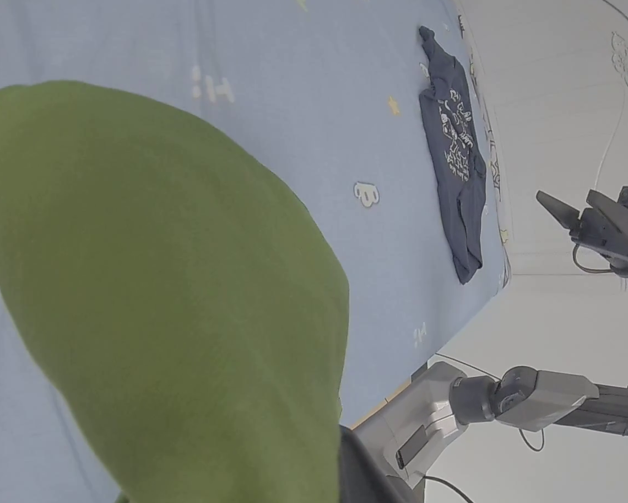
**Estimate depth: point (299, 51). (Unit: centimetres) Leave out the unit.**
31.8

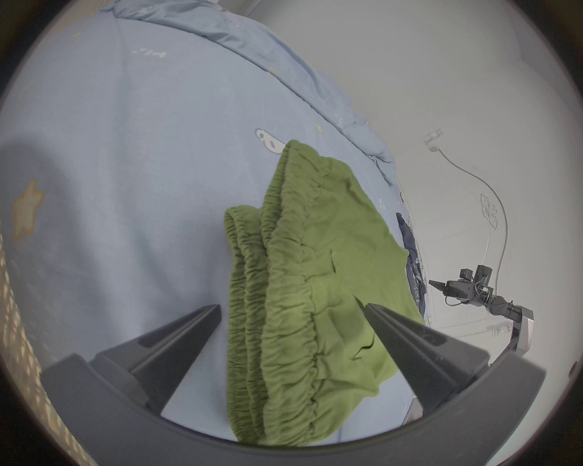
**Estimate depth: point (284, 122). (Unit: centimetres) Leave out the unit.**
20.9

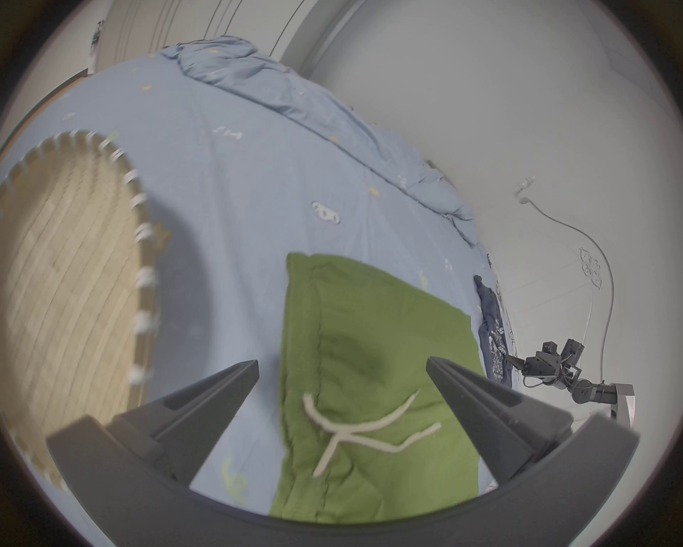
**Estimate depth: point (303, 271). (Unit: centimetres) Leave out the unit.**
18.8

